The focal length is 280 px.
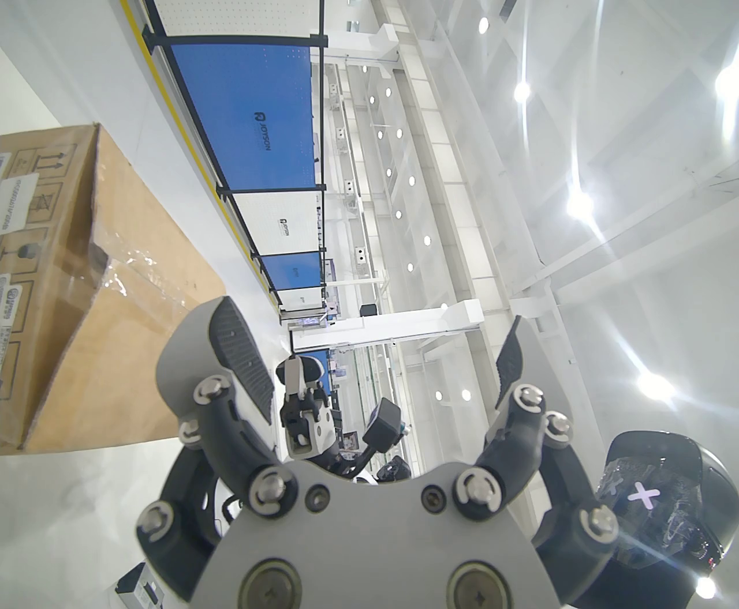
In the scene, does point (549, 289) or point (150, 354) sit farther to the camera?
point (549, 289)

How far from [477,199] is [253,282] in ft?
15.30

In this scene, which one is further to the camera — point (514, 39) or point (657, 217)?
point (514, 39)

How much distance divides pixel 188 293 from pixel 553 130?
18.358 ft

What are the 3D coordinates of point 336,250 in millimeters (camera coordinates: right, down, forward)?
(-994, -1365, 6860)

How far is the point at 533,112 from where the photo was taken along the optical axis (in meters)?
4.42

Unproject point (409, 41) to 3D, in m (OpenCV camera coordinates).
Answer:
(0.776, -6.480, 6.429)

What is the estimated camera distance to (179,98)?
1.95 m

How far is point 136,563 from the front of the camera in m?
0.37

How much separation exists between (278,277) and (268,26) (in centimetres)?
324.5

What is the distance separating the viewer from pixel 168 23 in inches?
58.92

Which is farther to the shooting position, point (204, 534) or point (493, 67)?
point (493, 67)

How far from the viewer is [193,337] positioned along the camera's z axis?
0.289 ft

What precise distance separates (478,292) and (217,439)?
5.79m

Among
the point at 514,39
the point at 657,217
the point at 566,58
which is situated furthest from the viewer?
the point at 514,39

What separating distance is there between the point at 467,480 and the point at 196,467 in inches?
2.83

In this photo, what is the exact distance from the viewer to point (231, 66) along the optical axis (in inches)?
70.97

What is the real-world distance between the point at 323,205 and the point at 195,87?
1.56 m

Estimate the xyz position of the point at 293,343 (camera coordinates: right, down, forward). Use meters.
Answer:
(-1.874, 0.867, 6.140)

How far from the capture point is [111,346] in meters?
0.20

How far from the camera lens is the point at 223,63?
1.77 metres

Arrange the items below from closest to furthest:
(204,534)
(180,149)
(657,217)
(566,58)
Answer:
(204,534)
(180,149)
(657,217)
(566,58)

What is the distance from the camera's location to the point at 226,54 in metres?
1.73
